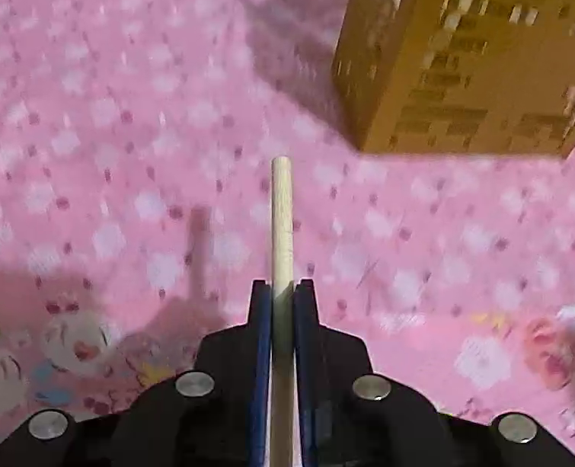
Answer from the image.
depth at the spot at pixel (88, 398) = 6.1in.
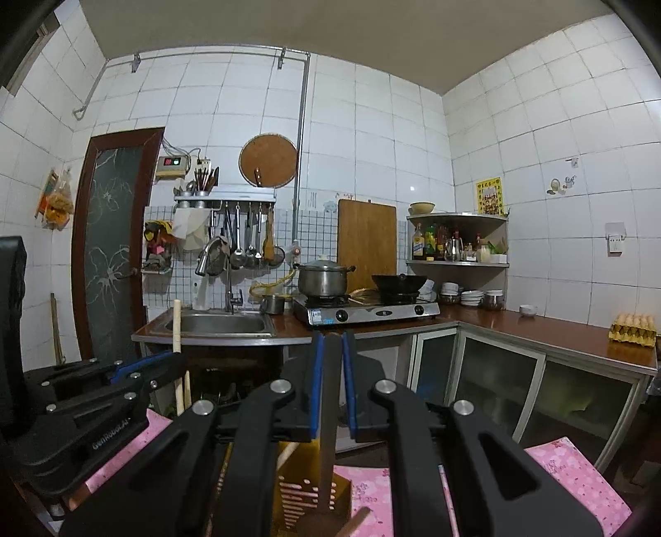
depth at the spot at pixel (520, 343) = 33.0in.
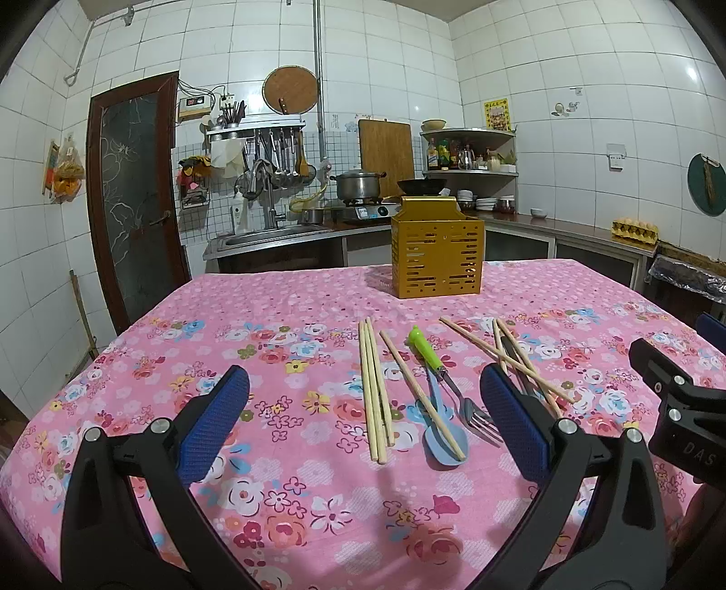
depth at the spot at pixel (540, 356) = 11.0in.
